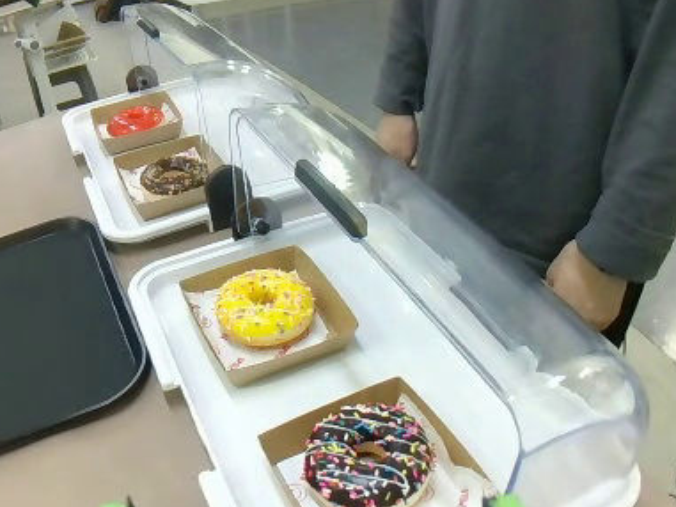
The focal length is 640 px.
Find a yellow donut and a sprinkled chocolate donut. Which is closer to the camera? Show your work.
Yellow donut: pixel (267, 309), depth: about 58.1 cm
Sprinkled chocolate donut: pixel (368, 461), depth: about 44.4 cm
Comparison: 44.4 < 58.1
Closer: sprinkled chocolate donut
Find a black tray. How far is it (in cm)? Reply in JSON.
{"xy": [22, 344], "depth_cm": 62.4}
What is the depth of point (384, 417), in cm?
47.0
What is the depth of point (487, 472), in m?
0.450
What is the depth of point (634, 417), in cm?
33.2
